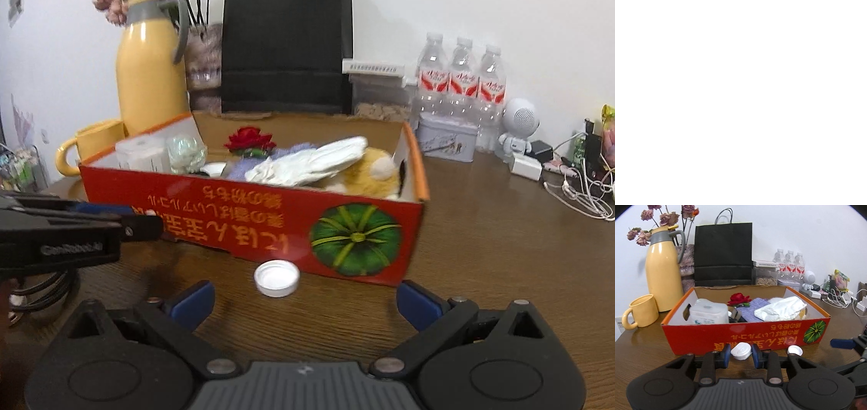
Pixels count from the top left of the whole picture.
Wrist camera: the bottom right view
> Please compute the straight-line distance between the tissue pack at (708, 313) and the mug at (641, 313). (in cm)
25.2
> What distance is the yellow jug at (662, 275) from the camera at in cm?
30.2
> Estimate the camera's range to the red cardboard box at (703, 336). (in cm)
17.6
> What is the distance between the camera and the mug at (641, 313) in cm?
25.2
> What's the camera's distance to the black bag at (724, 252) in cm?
43.3
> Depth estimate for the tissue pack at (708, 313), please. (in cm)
18.1
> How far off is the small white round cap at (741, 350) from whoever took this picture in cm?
14.8
